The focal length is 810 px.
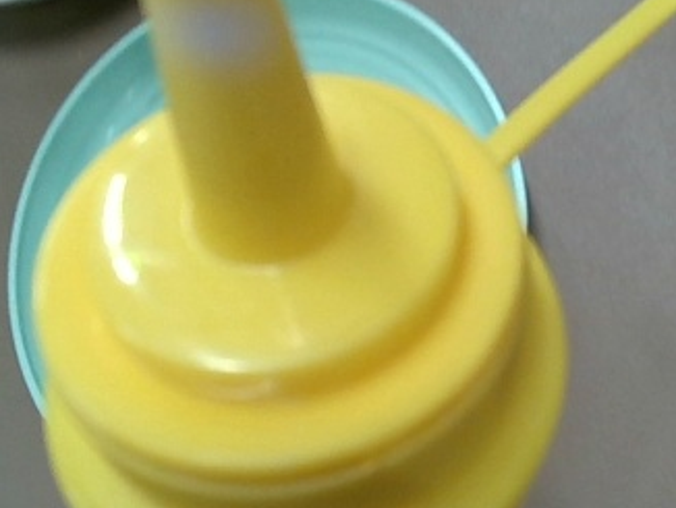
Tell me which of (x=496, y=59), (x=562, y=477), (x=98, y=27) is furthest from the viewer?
(x=98, y=27)

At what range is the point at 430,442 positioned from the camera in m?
0.07

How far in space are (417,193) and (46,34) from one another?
0.35m

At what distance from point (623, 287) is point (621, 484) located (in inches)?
2.52

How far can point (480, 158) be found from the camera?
76 millimetres

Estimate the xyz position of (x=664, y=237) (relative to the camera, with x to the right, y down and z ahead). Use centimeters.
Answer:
(11.0, -0.6, 25.9)

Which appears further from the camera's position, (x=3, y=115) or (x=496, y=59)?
(x=3, y=115)

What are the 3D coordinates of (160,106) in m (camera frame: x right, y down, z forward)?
(-0.069, -0.059, 0.328)

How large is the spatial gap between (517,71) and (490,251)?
237 millimetres

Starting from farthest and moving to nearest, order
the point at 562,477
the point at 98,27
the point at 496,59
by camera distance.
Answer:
1. the point at 98,27
2. the point at 496,59
3. the point at 562,477

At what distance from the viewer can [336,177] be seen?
6.4 cm

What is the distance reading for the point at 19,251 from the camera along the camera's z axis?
321mm

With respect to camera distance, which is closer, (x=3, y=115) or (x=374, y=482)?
(x=374, y=482)

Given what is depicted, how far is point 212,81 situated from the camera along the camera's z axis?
5.6 cm

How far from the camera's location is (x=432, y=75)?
0.29 m

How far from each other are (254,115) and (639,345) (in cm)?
22.8

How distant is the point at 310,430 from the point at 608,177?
0.23 m

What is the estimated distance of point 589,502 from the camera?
0.831 ft

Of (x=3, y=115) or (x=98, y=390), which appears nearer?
(x=98, y=390)

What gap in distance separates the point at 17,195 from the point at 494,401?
1.083 feet

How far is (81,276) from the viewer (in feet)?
0.23

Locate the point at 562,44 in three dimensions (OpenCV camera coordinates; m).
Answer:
(0.082, -0.077, 0.284)

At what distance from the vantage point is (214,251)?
6.5 cm
